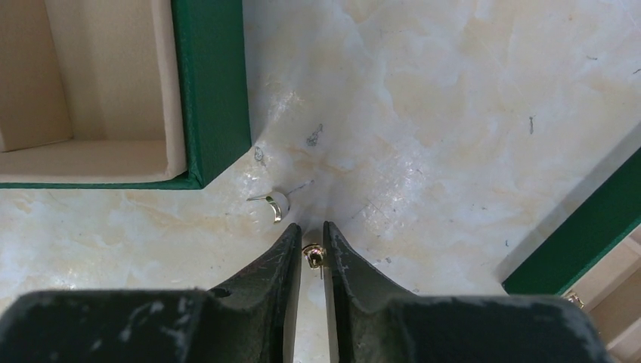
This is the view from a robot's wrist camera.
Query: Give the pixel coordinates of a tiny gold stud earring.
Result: (314, 258)
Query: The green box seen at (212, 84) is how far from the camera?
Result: 3.6 in
